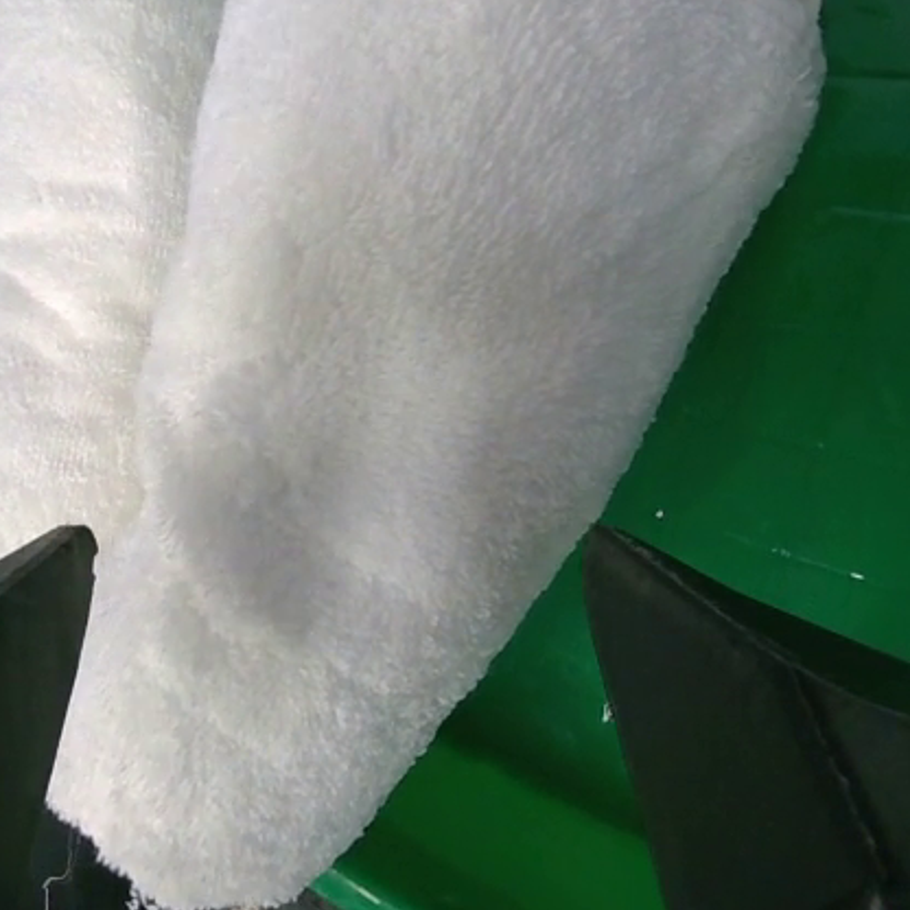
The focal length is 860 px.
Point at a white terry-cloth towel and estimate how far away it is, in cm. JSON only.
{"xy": [499, 130], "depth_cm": 12.6}
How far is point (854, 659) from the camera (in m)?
0.087
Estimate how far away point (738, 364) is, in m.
0.194
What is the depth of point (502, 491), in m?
0.148
